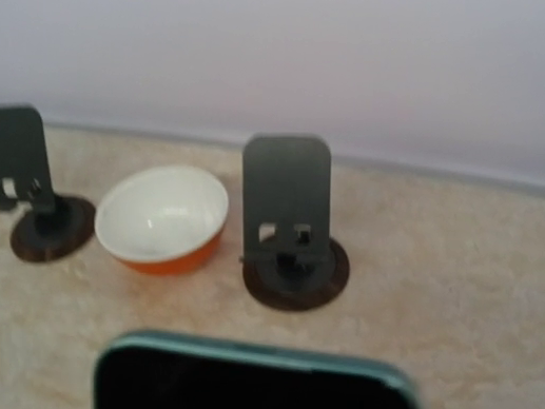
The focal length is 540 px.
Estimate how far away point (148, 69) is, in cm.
59.0
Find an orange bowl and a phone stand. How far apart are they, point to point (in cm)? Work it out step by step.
Orange bowl: pixel (159, 219), depth ≈ 49.0 cm
Phone stand: pixel (295, 269), depth ≈ 46.3 cm
Gap across the image ≈ 13.7 cm
Depth gap = 49.0 - 46.3 = 2.7 cm
Total distance = √(gap across the image² + depth gap²) = √(13.7² + 2.7²) = 14.0 cm
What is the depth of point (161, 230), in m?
0.488
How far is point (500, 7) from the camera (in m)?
0.450
